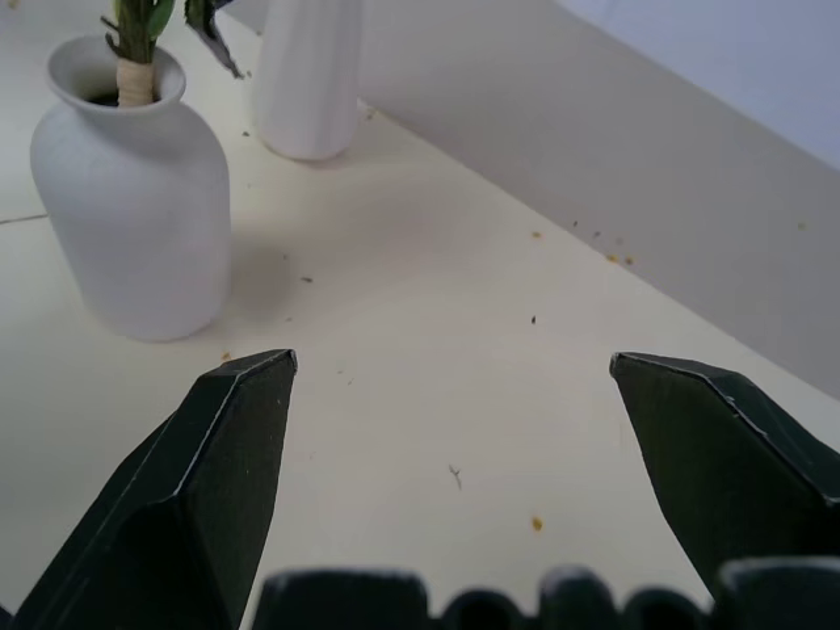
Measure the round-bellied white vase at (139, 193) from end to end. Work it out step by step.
Real span ≈ 14.4 cm
Edge pixels: (76, 40), (196, 330)
Span in pixels = √((196 - 76)² + (330 - 40)²) = 314 px
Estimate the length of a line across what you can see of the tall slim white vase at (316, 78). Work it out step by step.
Real span ≈ 7.3 cm
Edge pixels: (256, 76), (357, 81)
Span in pixels = √((357 - 256)² + (81 - 76)²) = 101 px
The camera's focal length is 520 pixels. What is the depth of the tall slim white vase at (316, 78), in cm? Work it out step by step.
Distance from the camera = focal length × real span / span in pixels = 520 × 7.3 / 101 = 37.6 cm
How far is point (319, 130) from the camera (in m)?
0.385
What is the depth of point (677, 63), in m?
0.672
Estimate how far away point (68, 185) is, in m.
0.199
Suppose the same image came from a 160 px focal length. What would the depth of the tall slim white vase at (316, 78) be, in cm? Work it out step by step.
Distance from the camera = focal length × real span / span in pixels = 160 × 7.3 / 101 = 11.6 cm
